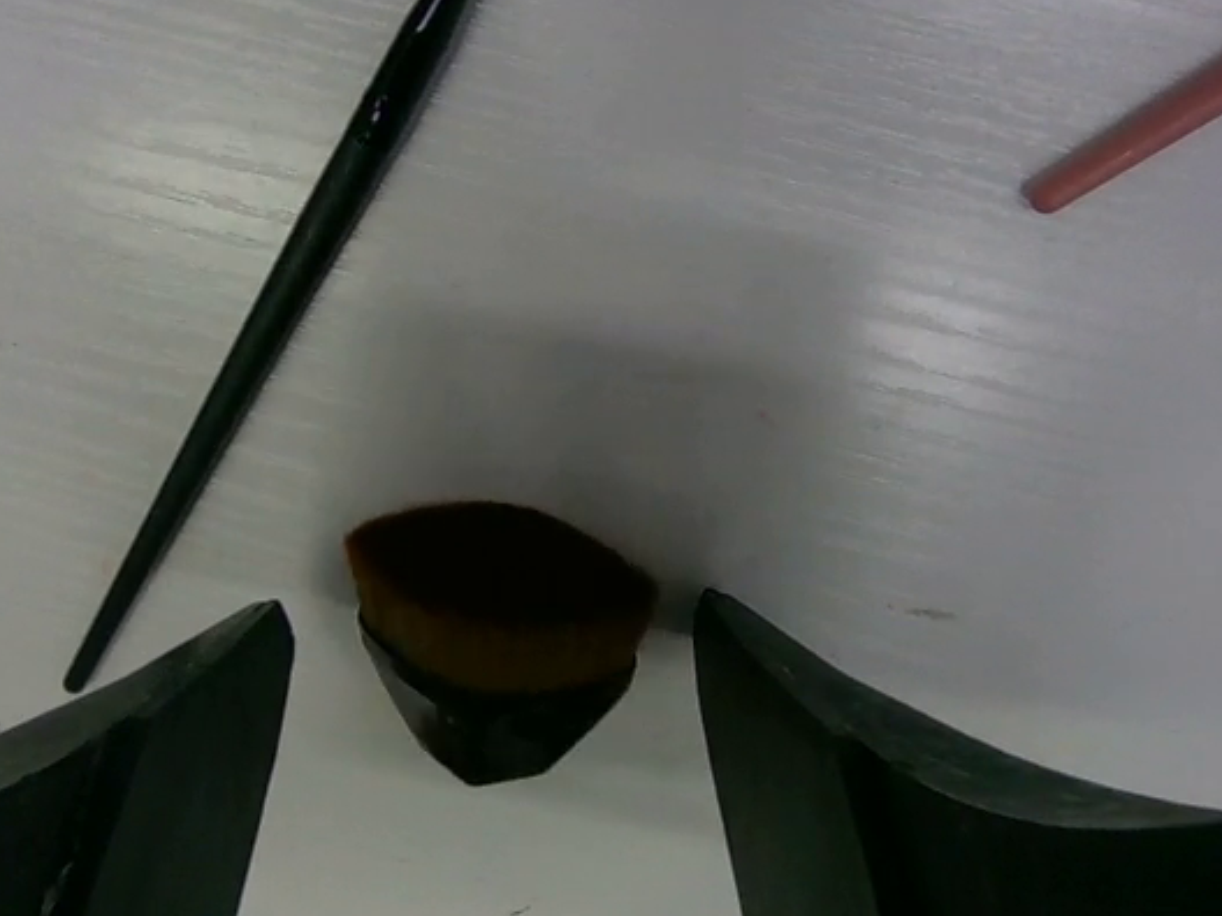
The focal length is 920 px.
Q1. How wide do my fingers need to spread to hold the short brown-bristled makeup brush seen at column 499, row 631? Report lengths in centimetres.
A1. I'd say 4.6 centimetres.

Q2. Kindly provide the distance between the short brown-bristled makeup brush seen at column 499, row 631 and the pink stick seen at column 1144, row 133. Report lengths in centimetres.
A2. Approximately 10.3 centimetres.

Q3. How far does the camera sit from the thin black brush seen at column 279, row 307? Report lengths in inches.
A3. About 5.2 inches from the camera.

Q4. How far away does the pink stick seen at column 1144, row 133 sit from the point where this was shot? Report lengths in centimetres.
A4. Estimated at 10.5 centimetres.

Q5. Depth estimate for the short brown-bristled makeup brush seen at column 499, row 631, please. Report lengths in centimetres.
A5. The depth is 13.7 centimetres.

